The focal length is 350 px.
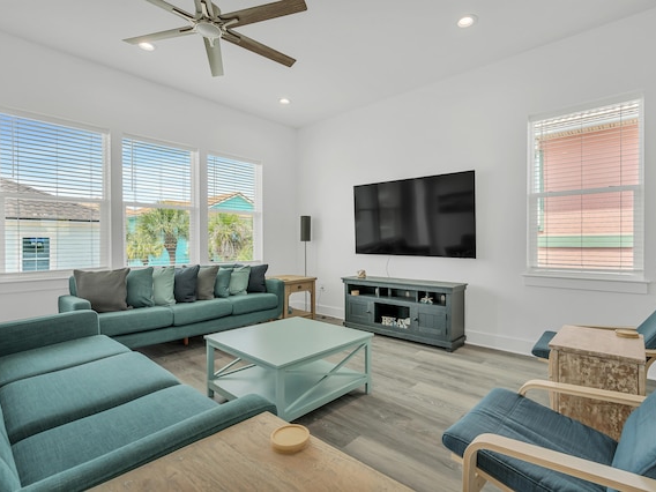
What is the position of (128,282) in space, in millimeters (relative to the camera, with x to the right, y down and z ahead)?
(-2032, 373, 3665)

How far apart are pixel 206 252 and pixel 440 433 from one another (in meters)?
3.72

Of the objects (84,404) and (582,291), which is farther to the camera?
(582,291)

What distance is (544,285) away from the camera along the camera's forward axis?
11.0 feet

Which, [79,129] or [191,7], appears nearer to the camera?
[191,7]

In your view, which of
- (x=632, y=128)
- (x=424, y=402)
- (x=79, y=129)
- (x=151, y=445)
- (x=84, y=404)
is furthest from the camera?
(x=79, y=129)

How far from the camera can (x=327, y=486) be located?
853mm

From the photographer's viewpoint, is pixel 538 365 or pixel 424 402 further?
pixel 538 365

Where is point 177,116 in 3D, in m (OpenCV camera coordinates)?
(-1.91, -1.65, 4.54)

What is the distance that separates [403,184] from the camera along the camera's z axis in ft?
14.4

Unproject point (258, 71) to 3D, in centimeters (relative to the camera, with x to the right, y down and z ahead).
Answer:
(-77, -195, 393)

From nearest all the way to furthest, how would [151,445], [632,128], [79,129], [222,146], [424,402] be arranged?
[151,445] < [424,402] < [632,128] < [79,129] < [222,146]

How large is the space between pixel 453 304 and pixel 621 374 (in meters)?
2.03

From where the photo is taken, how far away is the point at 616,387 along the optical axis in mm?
1643

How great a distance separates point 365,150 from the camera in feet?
16.1

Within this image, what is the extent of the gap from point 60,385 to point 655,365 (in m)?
4.19

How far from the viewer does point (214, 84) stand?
4329 millimetres

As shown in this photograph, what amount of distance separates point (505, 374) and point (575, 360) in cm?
138

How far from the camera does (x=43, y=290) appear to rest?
360cm

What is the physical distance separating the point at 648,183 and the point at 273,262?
4.60 m

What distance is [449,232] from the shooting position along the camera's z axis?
3985 mm

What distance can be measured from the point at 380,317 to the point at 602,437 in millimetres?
3026

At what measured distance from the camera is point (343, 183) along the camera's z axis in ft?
17.1
